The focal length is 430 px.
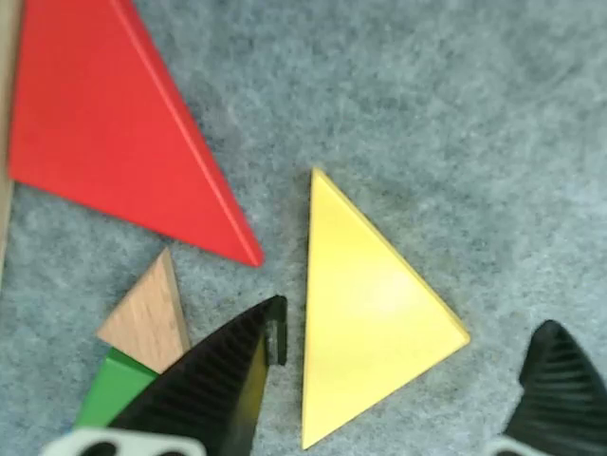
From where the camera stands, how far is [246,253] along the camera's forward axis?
114 mm

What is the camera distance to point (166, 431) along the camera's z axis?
7.6 cm

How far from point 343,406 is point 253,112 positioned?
9.2 cm

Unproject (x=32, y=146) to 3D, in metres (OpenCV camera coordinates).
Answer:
(-0.068, -0.020, 0.104)

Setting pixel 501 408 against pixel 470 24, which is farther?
pixel 501 408

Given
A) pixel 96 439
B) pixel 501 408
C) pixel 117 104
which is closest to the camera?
pixel 96 439

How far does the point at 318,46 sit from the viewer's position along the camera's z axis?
103 millimetres

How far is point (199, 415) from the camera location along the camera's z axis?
0.264 ft

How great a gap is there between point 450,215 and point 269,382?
80mm

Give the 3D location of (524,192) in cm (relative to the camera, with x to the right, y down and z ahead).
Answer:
(5.7, -1.0, 11.7)

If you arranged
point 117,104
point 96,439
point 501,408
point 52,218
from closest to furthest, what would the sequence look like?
1. point 96,439
2. point 117,104
3. point 52,218
4. point 501,408

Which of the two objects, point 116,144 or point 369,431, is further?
point 369,431

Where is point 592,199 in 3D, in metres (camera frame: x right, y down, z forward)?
(0.076, -0.008, 0.118)

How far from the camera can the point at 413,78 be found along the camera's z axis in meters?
0.106

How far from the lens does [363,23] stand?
0.332 feet

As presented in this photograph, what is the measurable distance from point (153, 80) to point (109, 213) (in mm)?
36

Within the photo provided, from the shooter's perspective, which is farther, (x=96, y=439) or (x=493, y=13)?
(x=493, y=13)

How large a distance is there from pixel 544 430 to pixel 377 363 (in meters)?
0.056

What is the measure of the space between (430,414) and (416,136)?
0.315 ft

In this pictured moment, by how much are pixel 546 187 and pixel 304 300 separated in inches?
2.96

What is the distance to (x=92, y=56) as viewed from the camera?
9.6cm

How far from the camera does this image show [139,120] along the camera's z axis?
0.101 m

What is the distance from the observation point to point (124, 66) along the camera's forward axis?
0.096m
